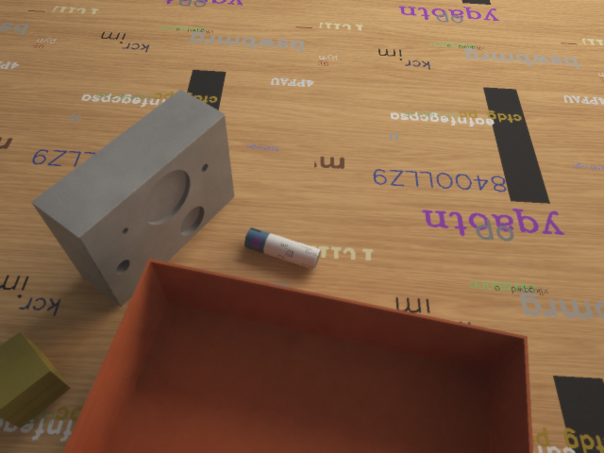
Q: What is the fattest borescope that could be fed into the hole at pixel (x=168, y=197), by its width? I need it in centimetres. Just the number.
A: 3.7
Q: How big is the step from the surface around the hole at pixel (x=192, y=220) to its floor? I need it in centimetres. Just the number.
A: 0.4
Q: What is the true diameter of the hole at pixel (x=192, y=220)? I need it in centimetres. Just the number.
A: 2.3
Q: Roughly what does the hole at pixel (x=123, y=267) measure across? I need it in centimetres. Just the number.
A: 1.0
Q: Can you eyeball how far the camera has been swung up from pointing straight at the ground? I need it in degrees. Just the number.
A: 34
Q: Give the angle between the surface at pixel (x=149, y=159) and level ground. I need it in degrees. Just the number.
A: 0
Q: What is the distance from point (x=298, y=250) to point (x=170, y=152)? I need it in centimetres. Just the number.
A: 10.3
